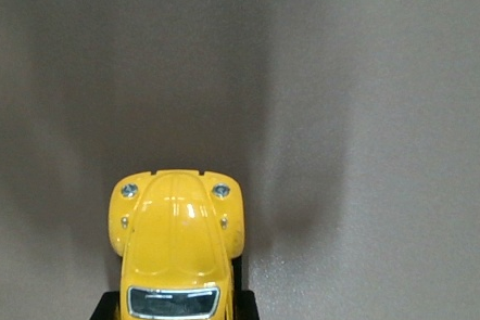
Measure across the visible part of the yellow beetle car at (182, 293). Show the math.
Real size ≈ 3.4 cm
Opposite edges: (121, 293), (232, 293)
Size in the image = 232 - 121 = 111 px
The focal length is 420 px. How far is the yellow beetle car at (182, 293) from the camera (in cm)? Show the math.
Distance from the camera = focal length * real size / size in the image = 420 * 3.4 / 111 = 12.9 cm
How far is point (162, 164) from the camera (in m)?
0.154
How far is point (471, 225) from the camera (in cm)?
15.7
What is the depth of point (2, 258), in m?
0.167
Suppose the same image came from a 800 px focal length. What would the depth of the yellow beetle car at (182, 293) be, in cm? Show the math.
Distance from the camera = focal length * real size / size in the image = 800 * 3.4 / 111 = 24.5 cm
